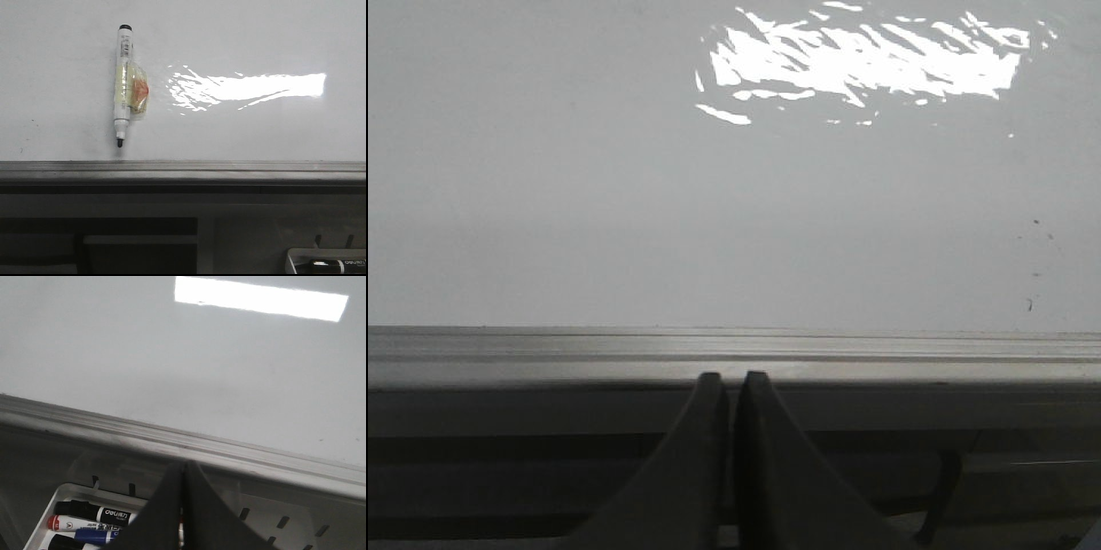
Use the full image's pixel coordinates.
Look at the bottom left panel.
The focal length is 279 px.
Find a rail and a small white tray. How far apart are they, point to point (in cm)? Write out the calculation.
Rail: at (189, 438), depth: about 19.0 cm
Small white tray: at (69, 495), depth: about 30.6 cm
Offset across the image: about 14.8 cm
Depth offset = 30.6 - 19.0 = 11.6 cm
Straight-line distance = sqrt(offset across the image^2 + depth offset^2) = sqrt(14.8^2 + 11.6^2) = 18.8 cm
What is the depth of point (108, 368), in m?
0.202
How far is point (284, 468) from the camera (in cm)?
17.7
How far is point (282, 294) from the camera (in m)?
0.199
